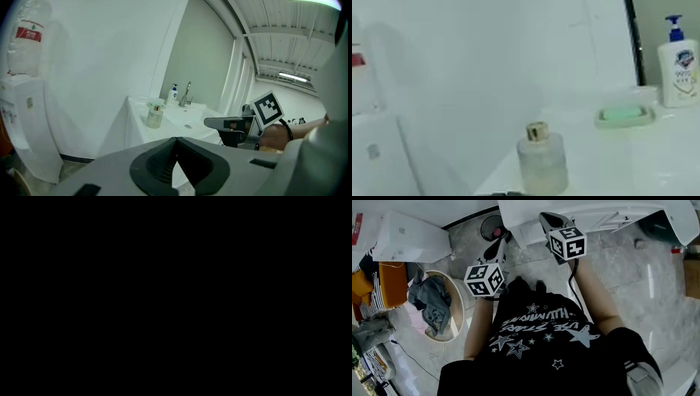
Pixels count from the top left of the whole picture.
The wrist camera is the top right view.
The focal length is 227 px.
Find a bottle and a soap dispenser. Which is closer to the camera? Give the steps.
Bottle: at (541, 160), depth ≈ 29.0 cm
Soap dispenser: at (676, 65), depth ≈ 42.1 cm
Compare the depths: 29.0 < 42.1
Answer: bottle
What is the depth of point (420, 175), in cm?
104.4
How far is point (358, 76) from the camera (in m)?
0.915
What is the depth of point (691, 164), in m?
0.301
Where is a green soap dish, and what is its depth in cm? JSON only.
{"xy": [623, 115], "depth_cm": 47.5}
